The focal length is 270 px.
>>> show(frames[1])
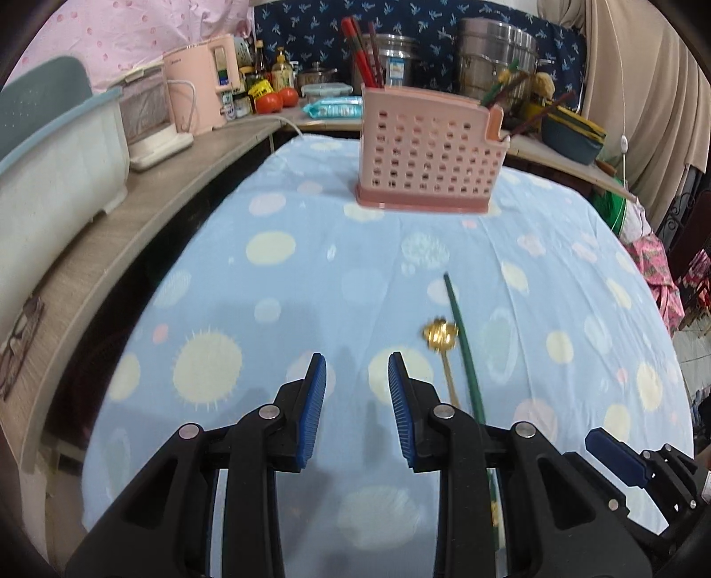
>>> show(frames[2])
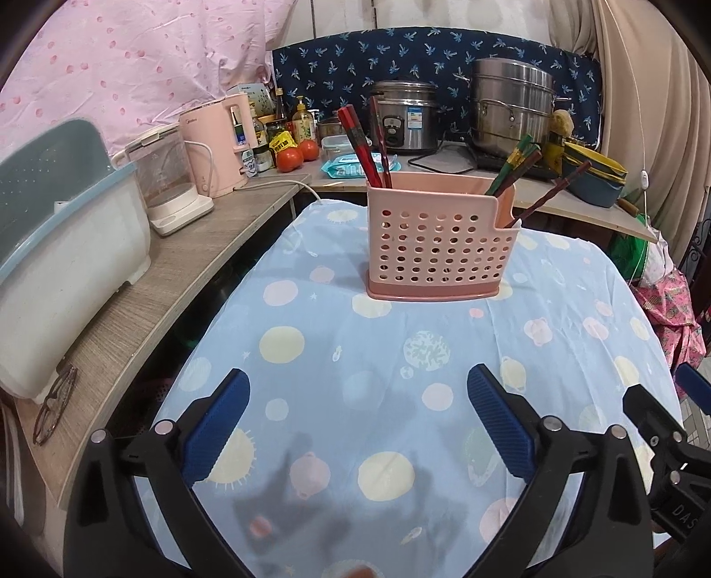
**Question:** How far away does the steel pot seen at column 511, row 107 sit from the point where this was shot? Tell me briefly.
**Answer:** About 544 mm from the camera.

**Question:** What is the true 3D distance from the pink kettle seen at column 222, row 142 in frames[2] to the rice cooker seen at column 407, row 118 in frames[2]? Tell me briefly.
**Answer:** About 550 mm.

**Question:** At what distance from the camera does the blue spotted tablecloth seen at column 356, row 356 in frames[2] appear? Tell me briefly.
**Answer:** Close to 281 mm.

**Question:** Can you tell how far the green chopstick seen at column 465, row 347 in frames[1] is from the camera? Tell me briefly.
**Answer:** 201 mm, roughly.

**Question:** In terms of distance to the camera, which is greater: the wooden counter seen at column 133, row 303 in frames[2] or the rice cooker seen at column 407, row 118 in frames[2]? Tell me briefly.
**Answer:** It's the rice cooker.

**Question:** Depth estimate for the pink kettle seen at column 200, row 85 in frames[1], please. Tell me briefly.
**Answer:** Around 417 mm.

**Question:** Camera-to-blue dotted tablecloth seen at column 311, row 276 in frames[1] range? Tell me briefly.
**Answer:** 246 mm or so.

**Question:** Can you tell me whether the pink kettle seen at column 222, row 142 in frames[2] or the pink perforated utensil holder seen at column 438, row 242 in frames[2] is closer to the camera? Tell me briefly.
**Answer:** The pink perforated utensil holder is nearer the lens.

